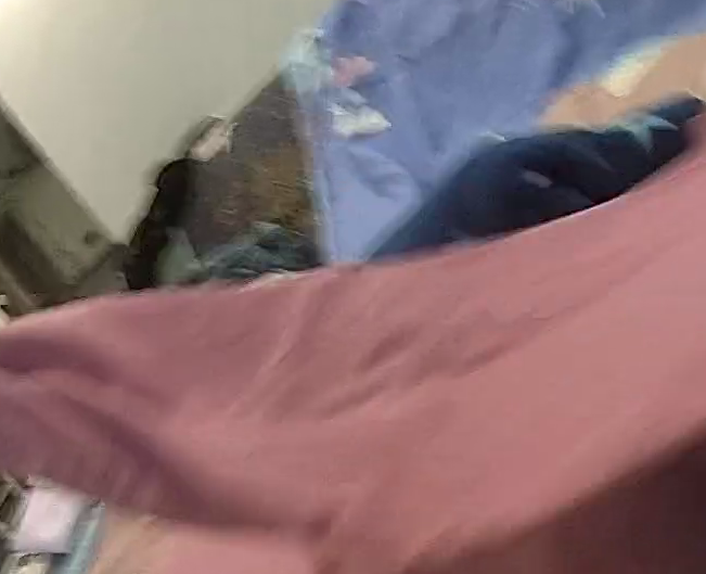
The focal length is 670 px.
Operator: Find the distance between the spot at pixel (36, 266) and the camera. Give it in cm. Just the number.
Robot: 391.6
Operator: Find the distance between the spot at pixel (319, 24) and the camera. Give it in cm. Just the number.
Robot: 113.7
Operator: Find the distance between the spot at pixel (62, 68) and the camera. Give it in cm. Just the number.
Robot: 172.1
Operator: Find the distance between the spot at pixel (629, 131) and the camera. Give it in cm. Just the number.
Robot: 33.3
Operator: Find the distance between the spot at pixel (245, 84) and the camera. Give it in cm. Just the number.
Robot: 142.2
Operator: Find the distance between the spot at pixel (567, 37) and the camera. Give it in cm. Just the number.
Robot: 83.2
